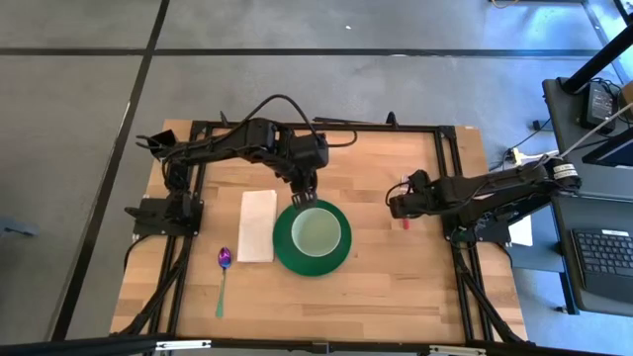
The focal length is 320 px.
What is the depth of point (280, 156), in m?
0.581
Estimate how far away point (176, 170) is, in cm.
65.7
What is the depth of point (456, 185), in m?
0.736
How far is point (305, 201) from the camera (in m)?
0.689
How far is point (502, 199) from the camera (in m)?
0.831
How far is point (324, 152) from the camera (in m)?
0.620
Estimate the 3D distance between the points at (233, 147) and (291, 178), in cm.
16.9
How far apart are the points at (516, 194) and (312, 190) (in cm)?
52.9
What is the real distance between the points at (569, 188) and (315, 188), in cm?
55.7
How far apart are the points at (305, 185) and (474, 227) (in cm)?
54.0
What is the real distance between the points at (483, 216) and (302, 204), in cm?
53.9
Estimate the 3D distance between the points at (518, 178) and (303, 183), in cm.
47.7
